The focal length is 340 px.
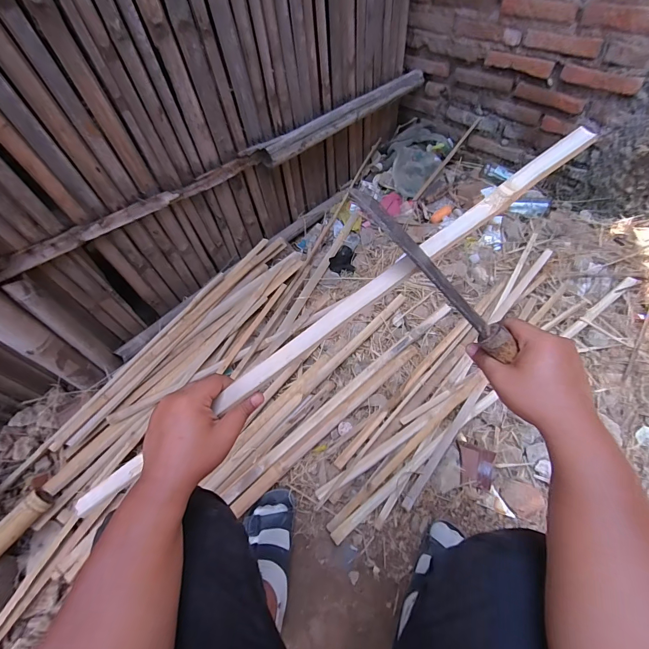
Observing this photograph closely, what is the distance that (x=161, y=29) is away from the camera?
2.275 ft

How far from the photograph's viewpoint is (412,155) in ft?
4.547

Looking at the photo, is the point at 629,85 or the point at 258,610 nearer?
the point at 258,610

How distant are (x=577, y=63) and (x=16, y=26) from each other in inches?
55.79

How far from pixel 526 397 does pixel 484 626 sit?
21.8cm

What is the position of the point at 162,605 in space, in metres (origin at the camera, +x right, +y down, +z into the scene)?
(-0.142, 0.247, 0.294)

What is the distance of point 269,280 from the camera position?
1017 millimetres

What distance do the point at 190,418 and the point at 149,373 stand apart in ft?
2.055

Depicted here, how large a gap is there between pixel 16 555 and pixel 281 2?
4.621ft

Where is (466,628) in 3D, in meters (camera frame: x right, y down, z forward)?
(0.137, 0.293, 0.324)

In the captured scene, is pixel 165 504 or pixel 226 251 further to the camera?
pixel 226 251

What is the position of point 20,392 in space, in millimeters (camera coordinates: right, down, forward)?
(-750, 167, 828)

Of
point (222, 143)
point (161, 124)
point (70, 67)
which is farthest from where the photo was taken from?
point (222, 143)

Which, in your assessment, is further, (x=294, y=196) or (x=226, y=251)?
(x=294, y=196)

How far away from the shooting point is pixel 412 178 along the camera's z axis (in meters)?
1.403

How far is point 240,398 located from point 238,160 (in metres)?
0.784

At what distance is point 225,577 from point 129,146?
2.768 feet

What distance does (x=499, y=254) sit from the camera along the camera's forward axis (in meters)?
1.124

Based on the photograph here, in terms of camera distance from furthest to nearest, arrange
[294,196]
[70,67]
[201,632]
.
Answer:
[294,196] > [70,67] > [201,632]

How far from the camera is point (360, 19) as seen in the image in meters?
1.049

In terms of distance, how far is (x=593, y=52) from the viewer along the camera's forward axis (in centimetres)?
99.9

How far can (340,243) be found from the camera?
118.9 cm

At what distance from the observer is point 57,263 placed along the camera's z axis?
727mm
